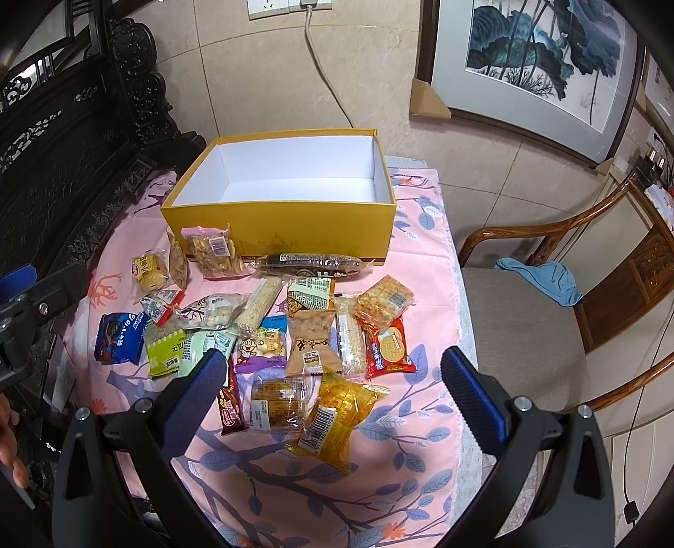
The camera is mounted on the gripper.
Where in the image do you see a tan packet, and how far from the camera (in inches)?
x=311, y=342, 11 inches
Give a pixel on a lime-green snack packet, and its distance along the optical axis in inches.
x=165, y=351, 11 inches
Of the golden-yellow packet located at x=332, y=417 and the surface at x=501, y=138, which has the smaller depth?
the golden-yellow packet located at x=332, y=417
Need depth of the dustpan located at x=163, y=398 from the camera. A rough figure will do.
not in the image
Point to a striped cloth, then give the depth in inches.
not in view
How far is the blue packet located at x=119, y=337 from where the picture was taken? A rough figure will do.
11 inches
